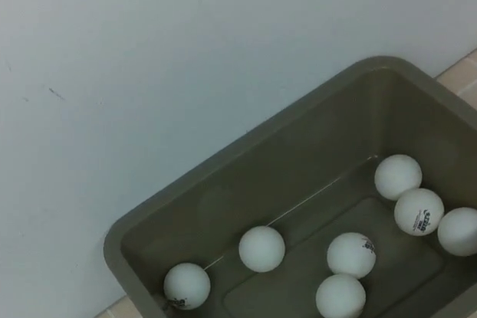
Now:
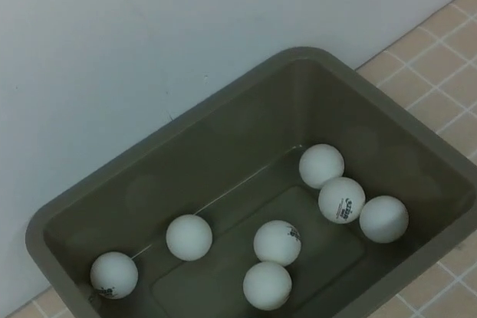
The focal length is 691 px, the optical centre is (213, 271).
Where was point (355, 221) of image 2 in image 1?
[433, 233]
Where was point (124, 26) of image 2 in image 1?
[202, 41]
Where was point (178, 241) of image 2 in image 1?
[250, 253]
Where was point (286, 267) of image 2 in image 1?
[360, 279]
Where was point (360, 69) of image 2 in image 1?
[439, 77]
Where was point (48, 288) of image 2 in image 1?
[123, 298]
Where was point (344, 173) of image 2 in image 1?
[422, 184]
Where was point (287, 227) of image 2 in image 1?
[362, 239]
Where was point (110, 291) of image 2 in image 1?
[182, 302]
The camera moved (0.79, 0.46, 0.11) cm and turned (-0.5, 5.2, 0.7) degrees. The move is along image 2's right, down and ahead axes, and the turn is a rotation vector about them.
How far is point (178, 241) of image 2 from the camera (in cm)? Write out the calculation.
Same point in image 1: (250, 253)
Lens distortion: small
With the camera's turn undone = (250, 253) rotated by (0.5, -5.2, -0.7) degrees = (187, 247)
Parallax in x = 187 − 178 = 9 px, too small to triangulate
Depth ≈ 59.5 cm
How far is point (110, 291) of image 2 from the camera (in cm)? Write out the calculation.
Same point in image 1: (182, 302)
Lens distortion: small
With the camera's turn undone = (182, 302) rotated by (0.5, -5.2, -0.7) degrees = (119, 297)
Parallax in x = 119 − 110 = 9 px, too small to triangulate
Depth ≈ 58.2 cm
